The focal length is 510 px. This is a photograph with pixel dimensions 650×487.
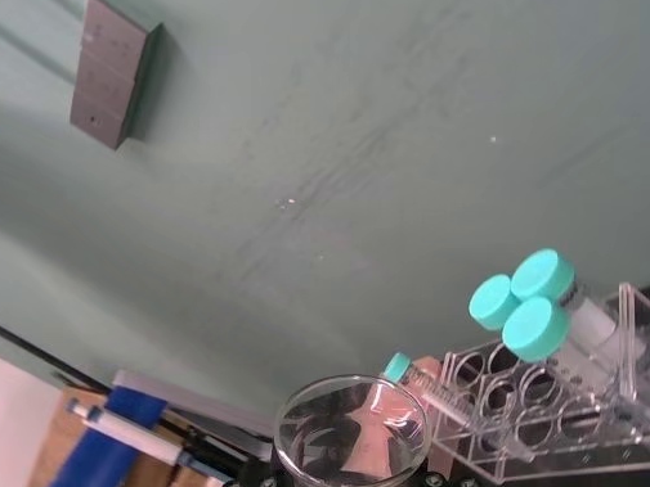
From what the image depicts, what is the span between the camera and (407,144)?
71.6 cm

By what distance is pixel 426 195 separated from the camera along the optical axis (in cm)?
76.9

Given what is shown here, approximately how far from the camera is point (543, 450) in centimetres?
35.2

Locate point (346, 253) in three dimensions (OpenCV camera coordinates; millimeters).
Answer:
(39, 19, 929)

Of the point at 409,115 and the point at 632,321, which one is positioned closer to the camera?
the point at 632,321

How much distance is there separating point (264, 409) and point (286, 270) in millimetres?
809

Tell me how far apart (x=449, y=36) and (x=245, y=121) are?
1.088ft

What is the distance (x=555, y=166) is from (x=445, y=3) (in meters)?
0.252

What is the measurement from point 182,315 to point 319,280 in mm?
514

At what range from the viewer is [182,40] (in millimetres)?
713

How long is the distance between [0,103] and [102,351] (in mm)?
1073

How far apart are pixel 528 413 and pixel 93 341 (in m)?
1.698

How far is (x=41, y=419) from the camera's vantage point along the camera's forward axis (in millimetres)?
2336

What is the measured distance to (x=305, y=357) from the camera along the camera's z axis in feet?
4.224

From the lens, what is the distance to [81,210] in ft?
3.715

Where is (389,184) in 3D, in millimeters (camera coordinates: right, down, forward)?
(97, -89, 779)

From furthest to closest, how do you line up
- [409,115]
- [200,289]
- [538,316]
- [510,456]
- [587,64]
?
[200,289] > [409,115] > [587,64] > [510,456] > [538,316]

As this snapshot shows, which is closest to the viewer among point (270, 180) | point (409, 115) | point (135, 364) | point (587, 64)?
point (587, 64)

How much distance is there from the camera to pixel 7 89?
91.3 centimetres

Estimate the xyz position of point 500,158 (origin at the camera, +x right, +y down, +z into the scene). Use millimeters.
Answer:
(232, -112, 682)

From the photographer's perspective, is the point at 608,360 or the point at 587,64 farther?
the point at 587,64

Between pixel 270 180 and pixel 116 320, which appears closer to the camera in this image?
pixel 270 180

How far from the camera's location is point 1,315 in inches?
73.51
